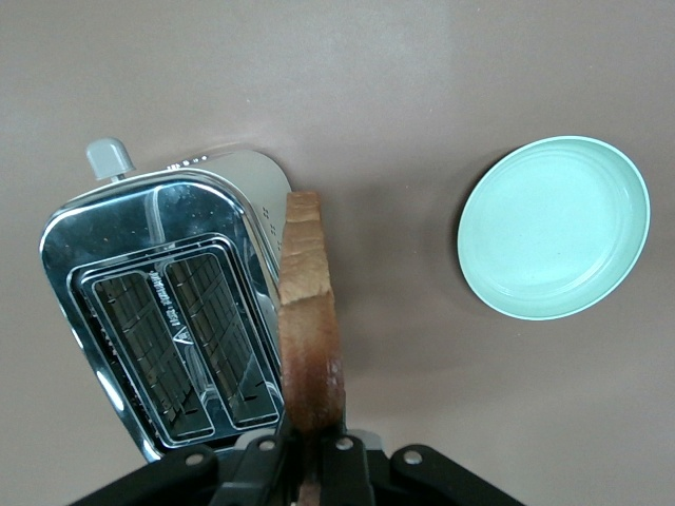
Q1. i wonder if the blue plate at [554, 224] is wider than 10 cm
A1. Yes

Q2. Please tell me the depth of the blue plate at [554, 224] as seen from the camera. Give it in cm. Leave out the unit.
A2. 43.9

